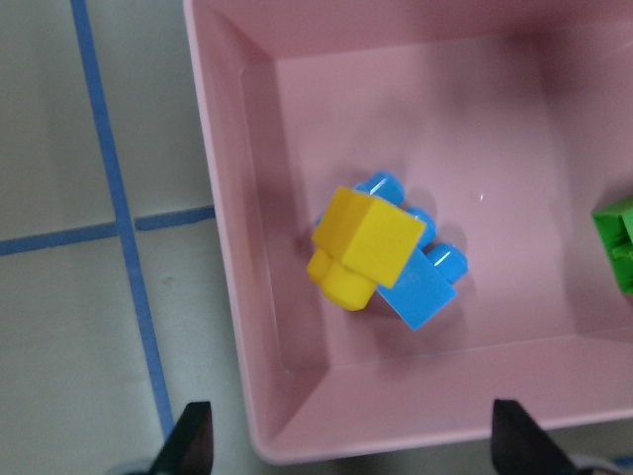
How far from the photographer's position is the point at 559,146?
34.5cm

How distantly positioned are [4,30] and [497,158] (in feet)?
1.233

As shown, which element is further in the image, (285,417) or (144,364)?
(144,364)

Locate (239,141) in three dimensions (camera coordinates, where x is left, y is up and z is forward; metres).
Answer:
(0.053, 0.063, 0.300)

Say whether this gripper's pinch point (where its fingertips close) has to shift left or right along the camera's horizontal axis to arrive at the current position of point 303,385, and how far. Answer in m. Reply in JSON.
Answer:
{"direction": "left", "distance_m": 0.024}

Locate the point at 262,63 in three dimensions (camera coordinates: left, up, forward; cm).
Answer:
(4.3, 12.6, 33.4)

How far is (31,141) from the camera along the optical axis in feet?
1.112

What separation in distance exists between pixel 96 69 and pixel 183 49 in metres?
0.066

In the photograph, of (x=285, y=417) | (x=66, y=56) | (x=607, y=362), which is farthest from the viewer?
(x=66, y=56)

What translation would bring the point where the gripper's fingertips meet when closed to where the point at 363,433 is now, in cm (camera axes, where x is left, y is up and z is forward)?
(-1.1, -4.6, 8.2)

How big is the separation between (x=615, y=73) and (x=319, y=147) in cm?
22.8

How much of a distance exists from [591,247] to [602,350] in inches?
3.14

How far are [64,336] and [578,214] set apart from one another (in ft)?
1.335

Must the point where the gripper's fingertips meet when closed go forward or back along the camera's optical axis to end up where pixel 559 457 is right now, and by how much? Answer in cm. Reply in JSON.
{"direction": "back", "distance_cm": 5.0}

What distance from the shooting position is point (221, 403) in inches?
14.29

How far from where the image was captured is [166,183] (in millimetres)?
344

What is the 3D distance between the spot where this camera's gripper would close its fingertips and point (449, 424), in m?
0.107

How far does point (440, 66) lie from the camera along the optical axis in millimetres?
336

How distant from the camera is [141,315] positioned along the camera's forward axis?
351 millimetres

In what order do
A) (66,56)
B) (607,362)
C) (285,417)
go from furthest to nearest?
(66,56), (607,362), (285,417)

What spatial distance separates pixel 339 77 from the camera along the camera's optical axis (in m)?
0.335

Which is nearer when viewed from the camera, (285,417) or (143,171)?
(285,417)

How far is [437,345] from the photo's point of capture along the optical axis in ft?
1.173

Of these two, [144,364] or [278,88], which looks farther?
[144,364]

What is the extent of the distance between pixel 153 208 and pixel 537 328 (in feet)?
1.017

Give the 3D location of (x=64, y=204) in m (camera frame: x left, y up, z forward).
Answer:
(0.193, 0.024, 0.344)

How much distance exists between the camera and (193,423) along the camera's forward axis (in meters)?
0.128
